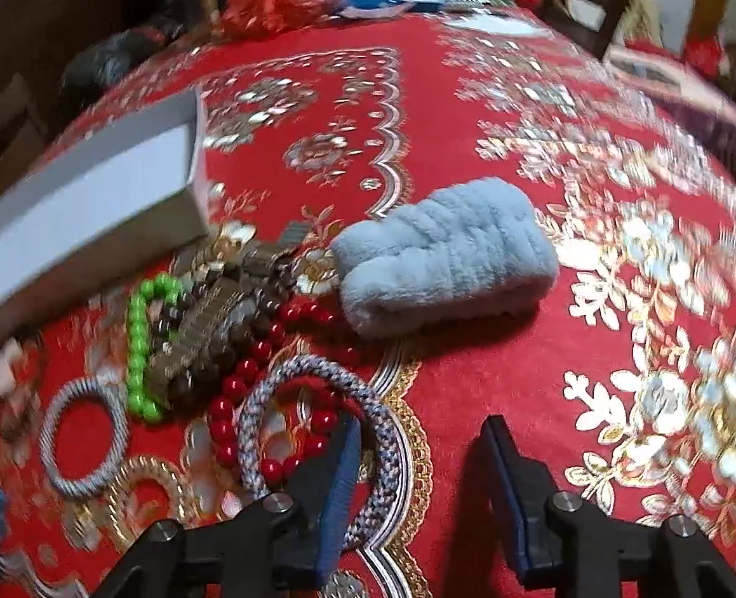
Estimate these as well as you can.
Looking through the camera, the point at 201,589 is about 6.3 cm away.
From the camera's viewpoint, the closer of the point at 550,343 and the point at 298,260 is the point at 550,343.
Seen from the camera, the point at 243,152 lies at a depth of 26.8 cm.
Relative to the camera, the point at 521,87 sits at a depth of 31.8 cm.
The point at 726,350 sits 12.7 cm from the camera.
